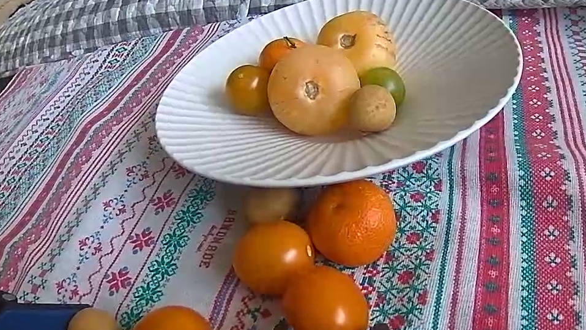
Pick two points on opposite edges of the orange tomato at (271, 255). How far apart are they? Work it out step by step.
True size: about 3.4 cm
Endpoints: (243, 282), (301, 228)
Apparent size = sqrt((301 - 243)^2 + (282 - 228)^2) = 79 px
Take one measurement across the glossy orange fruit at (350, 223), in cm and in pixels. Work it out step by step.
True size: about 3.7 cm
Endpoints: (309, 234), (394, 213)
Apparent size = sqrt((394 - 309)^2 + (234 - 213)^2) = 88 px
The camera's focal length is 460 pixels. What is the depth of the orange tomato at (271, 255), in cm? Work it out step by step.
Depth = focal length * true size / apparent size = 460 * 3.4 / 79 = 19.8 cm
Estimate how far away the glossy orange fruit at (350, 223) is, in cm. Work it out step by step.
Depth = focal length * true size / apparent size = 460 * 3.7 / 88 = 19.3 cm
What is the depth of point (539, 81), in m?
0.261
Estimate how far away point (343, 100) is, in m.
0.237
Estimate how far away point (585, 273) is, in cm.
17.1
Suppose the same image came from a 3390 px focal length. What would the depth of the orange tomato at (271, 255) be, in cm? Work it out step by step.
Depth = focal length * true size / apparent size = 3390 * 3.4 / 79 = 145.9 cm
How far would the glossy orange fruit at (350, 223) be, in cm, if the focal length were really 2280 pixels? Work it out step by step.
Depth = focal length * true size / apparent size = 2280 * 3.7 / 88 = 95.9 cm
